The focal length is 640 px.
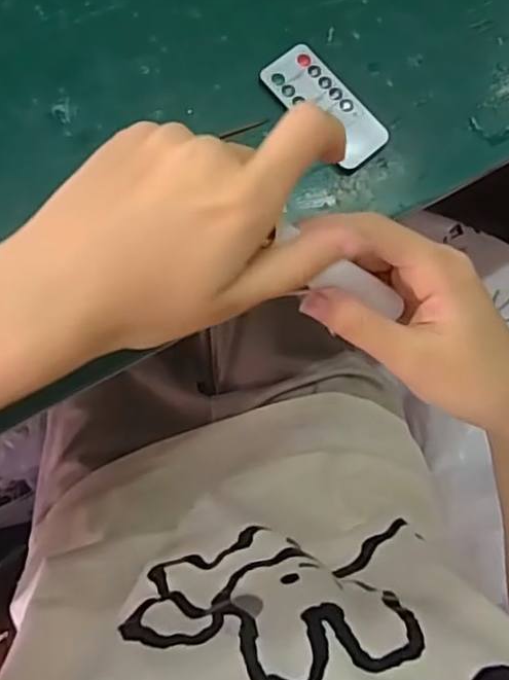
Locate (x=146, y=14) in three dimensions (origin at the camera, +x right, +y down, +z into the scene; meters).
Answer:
(-0.070, -0.211, 0.378)

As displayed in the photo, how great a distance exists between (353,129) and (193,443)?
334 mm

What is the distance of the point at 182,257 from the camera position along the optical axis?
211 millimetres

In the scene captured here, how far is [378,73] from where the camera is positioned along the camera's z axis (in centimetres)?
38.8

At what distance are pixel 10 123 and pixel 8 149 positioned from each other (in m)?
0.017

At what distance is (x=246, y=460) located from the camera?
23.44 inches

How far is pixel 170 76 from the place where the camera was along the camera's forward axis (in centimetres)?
37.6

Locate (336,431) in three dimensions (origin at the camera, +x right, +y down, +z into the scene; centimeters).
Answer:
(7.1, 7.1, 59.5)

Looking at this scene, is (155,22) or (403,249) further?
(155,22)

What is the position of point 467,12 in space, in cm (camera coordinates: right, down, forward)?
(14.4, -22.0, 39.6)

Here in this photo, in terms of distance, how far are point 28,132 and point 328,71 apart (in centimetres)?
18.9

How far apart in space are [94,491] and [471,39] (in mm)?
485

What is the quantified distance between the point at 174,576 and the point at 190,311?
0.247 m

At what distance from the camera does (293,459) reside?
0.567 meters

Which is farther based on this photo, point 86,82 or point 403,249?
point 86,82

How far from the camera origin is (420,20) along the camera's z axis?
0.394m

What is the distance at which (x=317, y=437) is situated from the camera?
59.0cm

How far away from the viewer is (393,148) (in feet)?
1.246

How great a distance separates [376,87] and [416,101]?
27 millimetres

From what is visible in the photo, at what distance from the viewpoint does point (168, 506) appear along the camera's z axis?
0.592 m
